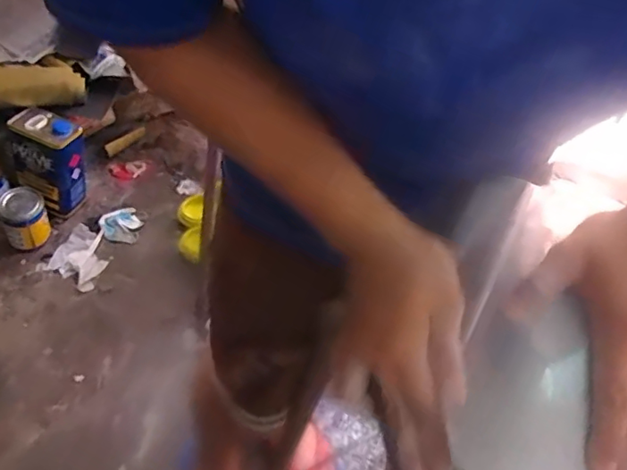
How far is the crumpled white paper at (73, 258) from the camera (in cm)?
138.2
